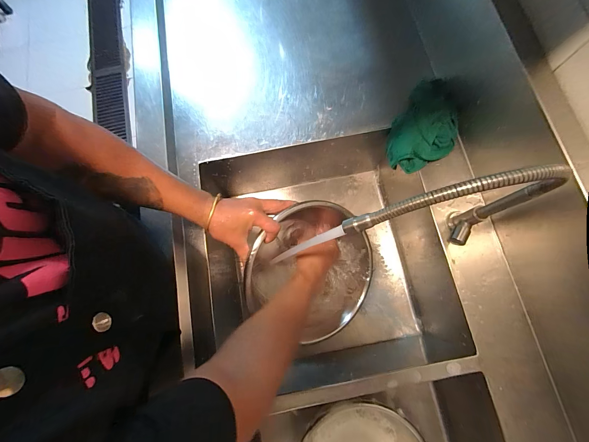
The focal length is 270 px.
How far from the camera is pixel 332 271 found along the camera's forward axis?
0.60 m

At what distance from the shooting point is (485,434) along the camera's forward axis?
53.3 cm

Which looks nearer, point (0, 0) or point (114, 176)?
point (114, 176)

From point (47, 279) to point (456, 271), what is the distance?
0.56 m

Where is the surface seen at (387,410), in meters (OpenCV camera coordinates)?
(0.184, 0.374, 0.526)

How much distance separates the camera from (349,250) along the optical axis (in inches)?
22.44

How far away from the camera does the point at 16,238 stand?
19.2cm

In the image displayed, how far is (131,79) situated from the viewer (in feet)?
5.05

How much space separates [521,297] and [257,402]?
0.48 m

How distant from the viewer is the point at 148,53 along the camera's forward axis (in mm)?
1594

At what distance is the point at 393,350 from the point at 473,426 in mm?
196

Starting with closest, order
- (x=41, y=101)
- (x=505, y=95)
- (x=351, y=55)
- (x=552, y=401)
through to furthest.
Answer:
1. (x=41, y=101)
2. (x=552, y=401)
3. (x=505, y=95)
4. (x=351, y=55)

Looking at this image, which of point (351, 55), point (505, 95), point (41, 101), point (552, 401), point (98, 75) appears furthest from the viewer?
point (98, 75)

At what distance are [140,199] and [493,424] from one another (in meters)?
0.76

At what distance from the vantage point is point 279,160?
58.4 centimetres

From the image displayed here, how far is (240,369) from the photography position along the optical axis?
0.32 metres

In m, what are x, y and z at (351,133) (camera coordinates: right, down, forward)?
(0.118, -0.182, 0.557)

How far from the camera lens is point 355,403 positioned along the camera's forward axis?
0.54 m

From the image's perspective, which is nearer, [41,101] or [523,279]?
[41,101]

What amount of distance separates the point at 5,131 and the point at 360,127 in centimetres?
52.3

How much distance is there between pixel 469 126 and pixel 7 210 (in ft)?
2.33

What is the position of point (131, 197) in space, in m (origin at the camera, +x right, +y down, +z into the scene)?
(-0.229, -0.032, 0.374)

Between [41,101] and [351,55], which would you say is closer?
[41,101]
